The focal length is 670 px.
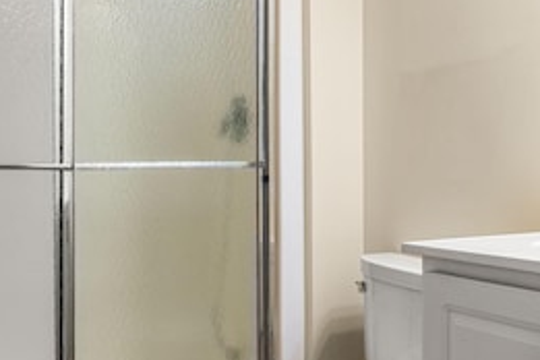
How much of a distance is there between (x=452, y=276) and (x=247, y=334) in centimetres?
114

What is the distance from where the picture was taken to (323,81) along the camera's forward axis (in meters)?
2.17

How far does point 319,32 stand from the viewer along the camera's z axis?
2.16 metres

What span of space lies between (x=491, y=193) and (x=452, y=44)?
42 cm

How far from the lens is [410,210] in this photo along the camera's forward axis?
200 centimetres

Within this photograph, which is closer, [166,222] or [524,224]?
[524,224]

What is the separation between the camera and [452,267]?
116cm

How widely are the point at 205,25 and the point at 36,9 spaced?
0.51 metres

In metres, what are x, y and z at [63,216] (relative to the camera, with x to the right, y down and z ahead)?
(-0.57, 0.10, 1.87)

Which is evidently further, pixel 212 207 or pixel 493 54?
pixel 212 207

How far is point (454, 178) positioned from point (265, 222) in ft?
2.09

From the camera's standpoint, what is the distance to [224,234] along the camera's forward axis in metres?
2.14

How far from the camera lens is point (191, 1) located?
2076mm

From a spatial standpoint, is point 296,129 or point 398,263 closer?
point 398,263

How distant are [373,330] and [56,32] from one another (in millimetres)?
1183

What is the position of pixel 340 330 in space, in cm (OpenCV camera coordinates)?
(23, 50, 221)

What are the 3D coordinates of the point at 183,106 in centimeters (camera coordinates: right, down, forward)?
(-26, -22, 207)

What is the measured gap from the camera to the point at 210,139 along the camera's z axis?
212cm

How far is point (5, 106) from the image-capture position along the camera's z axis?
180 cm

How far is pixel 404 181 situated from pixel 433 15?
490 mm

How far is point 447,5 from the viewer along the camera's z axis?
1.85 metres
